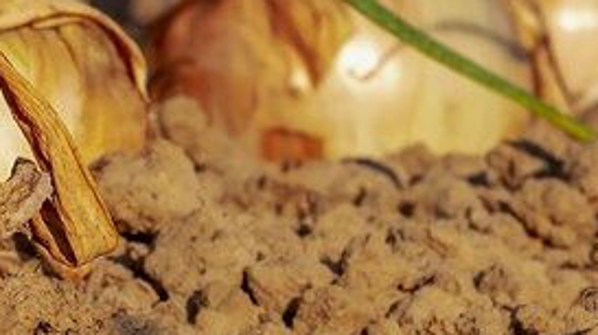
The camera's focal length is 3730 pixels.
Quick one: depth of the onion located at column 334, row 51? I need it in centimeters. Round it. 78
